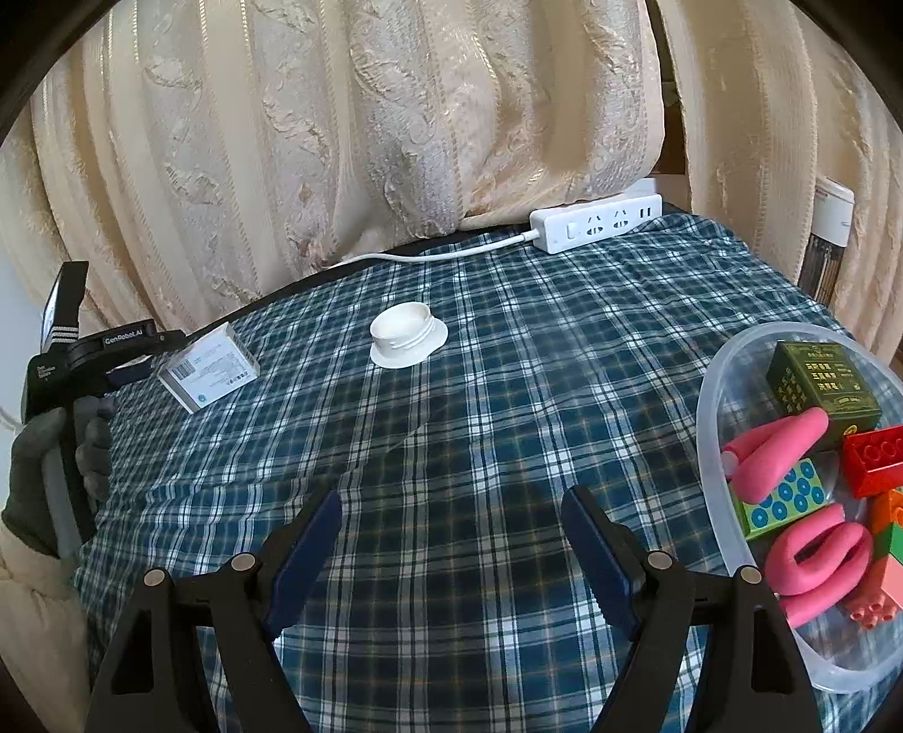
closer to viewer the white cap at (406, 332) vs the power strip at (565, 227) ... white cap
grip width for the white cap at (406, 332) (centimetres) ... 5.9
